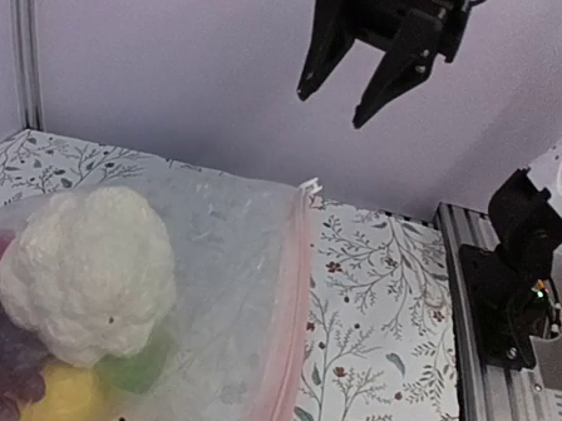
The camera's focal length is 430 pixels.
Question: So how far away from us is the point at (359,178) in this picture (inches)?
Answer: ~25.6 in

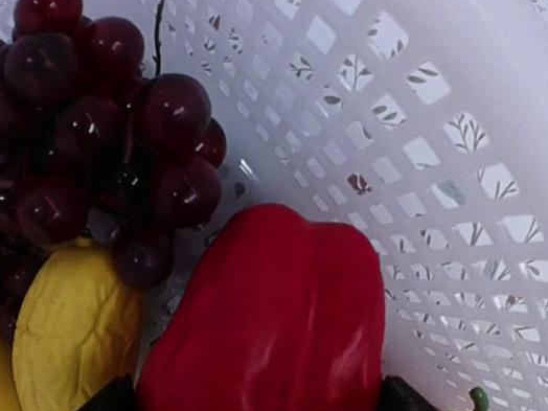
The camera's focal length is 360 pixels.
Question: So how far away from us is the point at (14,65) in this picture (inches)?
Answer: ~2.6 in

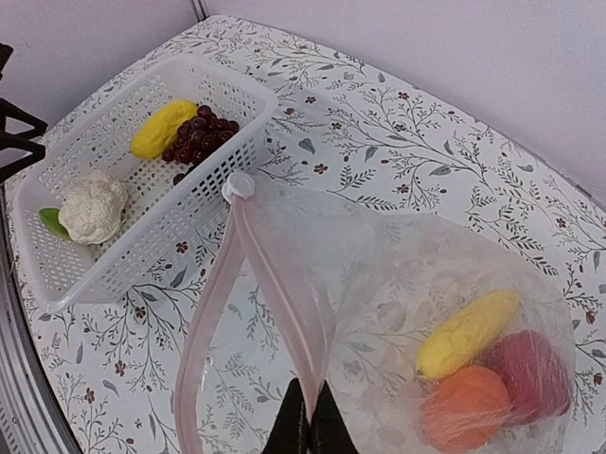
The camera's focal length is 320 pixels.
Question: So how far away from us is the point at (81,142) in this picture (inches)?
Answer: ~15.4 in

